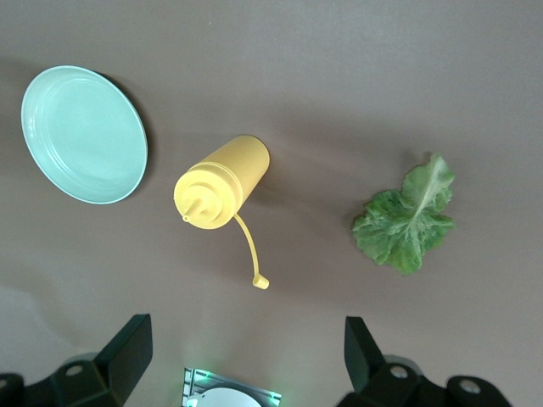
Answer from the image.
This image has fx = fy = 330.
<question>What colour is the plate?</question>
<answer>Pale turquoise</answer>
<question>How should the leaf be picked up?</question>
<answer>Grip it lightly by its thick pale stem so the soft green part doesn't tear.</answer>
<question>The lettuce leaf at (406, 223), left or right of the fingertips, and how much? Roughly is fine. Tell me briefly.</question>
<answer>That's 7 in right.</answer>
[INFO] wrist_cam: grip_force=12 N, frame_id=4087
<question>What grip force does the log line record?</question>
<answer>The log line records a grip force of 12 N.</answer>
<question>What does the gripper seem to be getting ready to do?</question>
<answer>It seems to be getting ready to pick up or move one of the items laid out on the surface.</answer>
<question>Along the direction of approach, how far does the lettuce leaf at (406, 223) lie ahead of the tips? Roughly is fine. Tell me briefly.</question>
<answer>Around 11 in forward.</answer>
